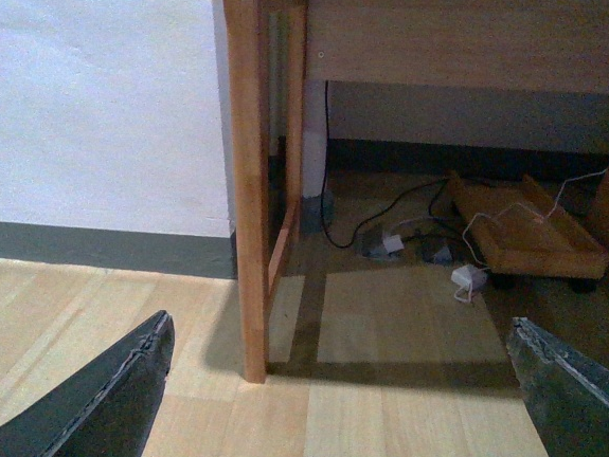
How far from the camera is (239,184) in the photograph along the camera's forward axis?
521mm

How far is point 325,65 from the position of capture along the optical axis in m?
0.827

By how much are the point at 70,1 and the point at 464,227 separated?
3.435 ft

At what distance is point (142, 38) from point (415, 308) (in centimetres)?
72.5

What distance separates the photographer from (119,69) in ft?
2.414

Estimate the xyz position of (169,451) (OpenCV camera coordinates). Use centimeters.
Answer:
(-19.4, 32.2, 59.5)

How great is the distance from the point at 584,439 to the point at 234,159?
0.468 metres

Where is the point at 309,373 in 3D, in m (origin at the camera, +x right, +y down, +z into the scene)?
(0.009, 0.254, 0.728)

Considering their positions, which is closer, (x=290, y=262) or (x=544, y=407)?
(x=544, y=407)

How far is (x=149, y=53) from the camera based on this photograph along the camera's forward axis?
0.717 meters

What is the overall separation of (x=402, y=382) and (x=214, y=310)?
39.5 centimetres

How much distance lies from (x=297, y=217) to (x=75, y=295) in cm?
53.2

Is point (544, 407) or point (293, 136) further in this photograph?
point (293, 136)

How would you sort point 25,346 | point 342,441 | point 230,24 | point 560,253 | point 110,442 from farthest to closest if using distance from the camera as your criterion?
point 560,253 > point 25,346 > point 342,441 > point 230,24 > point 110,442

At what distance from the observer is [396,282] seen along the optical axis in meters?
0.969

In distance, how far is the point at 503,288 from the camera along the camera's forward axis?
37.88 inches

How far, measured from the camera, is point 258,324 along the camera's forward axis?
613 millimetres

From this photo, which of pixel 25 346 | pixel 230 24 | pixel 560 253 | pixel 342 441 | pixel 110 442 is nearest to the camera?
pixel 110 442

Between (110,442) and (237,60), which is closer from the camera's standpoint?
(110,442)

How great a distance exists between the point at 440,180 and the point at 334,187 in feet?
1.303

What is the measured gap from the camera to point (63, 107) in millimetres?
782

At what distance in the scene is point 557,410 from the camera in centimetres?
8.3

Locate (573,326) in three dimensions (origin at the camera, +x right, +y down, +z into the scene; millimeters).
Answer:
(557, 203, 864)
